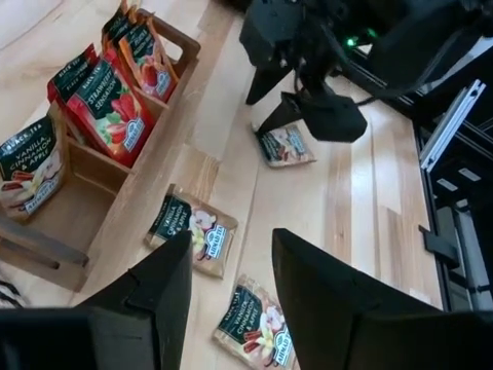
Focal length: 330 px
**Question:** If this photo were cut into a left photo and a right photo, which one, right or left, would the wooden tray at [52, 247] mostly be missing from?
**Answer:** right

**Question:** Should someone behind the camera, looking the same way, grab the wooden tray at [52, 247] with their left or right hand to avoid reaching across their body?
**Answer:** left

